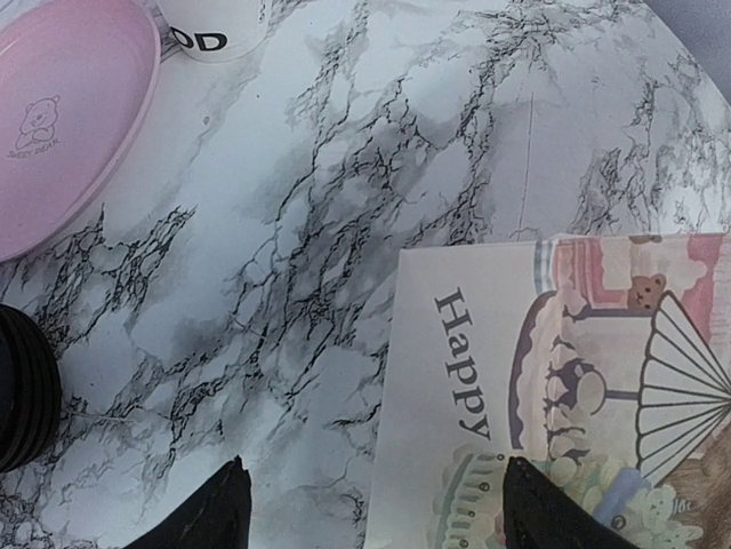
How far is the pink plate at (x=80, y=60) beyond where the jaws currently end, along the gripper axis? 16.1 centimeters.
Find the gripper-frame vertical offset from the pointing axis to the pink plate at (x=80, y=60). Up by 14.9 centimeters.
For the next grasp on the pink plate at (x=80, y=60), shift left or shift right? Left.
